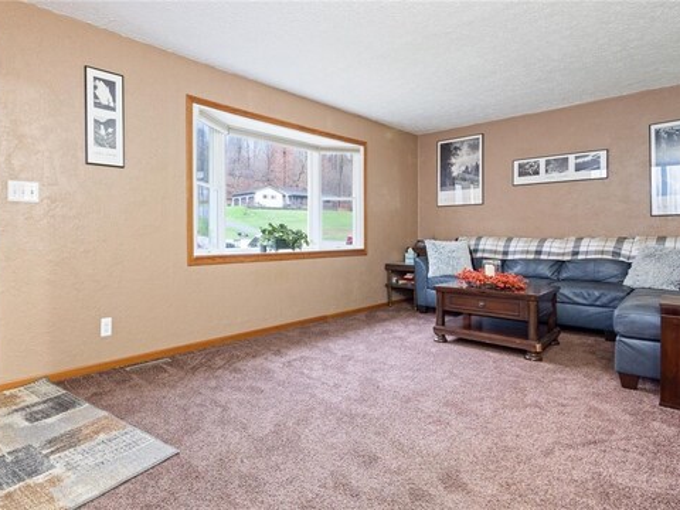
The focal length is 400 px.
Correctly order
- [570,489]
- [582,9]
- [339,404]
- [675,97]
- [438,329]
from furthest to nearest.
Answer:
[675,97] → [438,329] → [582,9] → [339,404] → [570,489]

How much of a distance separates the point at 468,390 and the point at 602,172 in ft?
11.3

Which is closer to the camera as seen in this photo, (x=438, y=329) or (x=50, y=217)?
(x=50, y=217)

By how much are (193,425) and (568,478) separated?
1665 mm

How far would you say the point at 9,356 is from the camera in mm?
2311

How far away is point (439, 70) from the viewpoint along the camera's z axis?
3.69 metres

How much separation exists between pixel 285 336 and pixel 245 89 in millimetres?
2345

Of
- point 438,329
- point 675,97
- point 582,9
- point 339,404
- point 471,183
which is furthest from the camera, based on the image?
point 471,183

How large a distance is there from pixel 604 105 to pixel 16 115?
5.46m

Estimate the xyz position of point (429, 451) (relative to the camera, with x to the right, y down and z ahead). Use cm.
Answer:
(39, 87, 185)

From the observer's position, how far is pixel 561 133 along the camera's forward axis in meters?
4.97

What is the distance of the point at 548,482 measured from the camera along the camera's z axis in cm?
166

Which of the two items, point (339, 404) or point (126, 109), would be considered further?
point (126, 109)

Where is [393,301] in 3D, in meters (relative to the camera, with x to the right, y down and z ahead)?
(0.69, 0.62, 5.54)

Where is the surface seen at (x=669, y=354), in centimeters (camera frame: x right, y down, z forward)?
(179, 55, 243)

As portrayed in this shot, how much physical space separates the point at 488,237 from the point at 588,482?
13.1 ft

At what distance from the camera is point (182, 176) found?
319 centimetres

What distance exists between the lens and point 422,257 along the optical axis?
16.6 ft

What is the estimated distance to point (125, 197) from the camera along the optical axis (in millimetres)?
2848

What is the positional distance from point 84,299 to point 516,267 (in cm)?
445

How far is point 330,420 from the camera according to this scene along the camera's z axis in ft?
6.97

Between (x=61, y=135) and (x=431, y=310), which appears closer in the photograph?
(x=61, y=135)

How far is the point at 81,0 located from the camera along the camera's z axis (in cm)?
236
